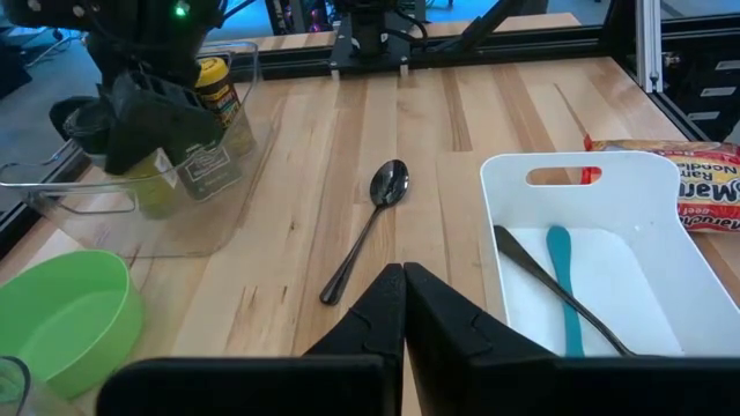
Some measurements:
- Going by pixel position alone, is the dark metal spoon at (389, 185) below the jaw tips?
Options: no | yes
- no
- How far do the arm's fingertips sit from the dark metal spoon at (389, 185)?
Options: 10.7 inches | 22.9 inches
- 10.7 inches
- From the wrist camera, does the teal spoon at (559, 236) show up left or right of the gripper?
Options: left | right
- right
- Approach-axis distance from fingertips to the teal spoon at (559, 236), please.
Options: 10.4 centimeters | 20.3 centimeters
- 20.3 centimeters
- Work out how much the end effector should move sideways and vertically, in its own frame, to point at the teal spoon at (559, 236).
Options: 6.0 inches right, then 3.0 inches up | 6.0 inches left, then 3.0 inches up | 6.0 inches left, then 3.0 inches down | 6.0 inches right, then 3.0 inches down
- 6.0 inches right, then 3.0 inches down
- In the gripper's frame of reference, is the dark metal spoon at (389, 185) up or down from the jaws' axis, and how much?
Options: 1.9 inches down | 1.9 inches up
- 1.9 inches down
